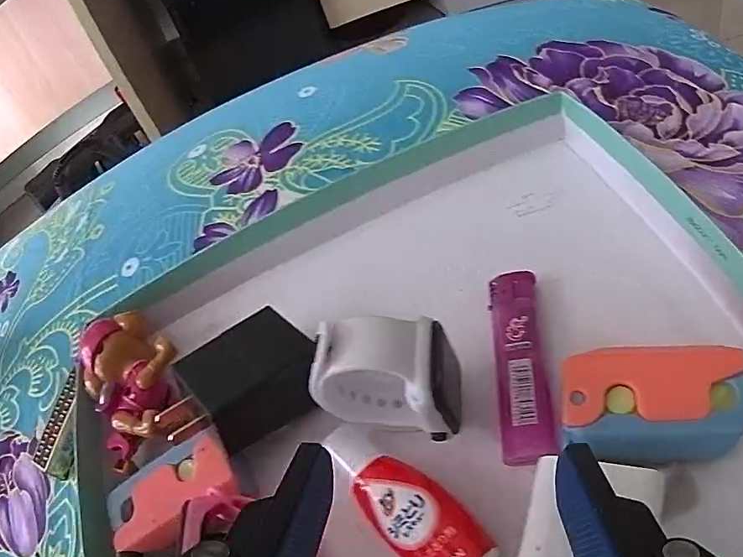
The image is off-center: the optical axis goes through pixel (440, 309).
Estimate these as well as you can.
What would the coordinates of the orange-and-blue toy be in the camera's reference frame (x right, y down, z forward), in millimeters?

(73, 28, 161)

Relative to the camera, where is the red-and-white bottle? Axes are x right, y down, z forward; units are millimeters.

(-4, 64, 157)

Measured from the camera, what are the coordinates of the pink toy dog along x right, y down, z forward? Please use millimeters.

(-150, 25, 211)

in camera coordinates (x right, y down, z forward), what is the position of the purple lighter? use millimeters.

(29, 17, 190)

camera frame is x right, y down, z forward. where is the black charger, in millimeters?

(-72, 20, 180)

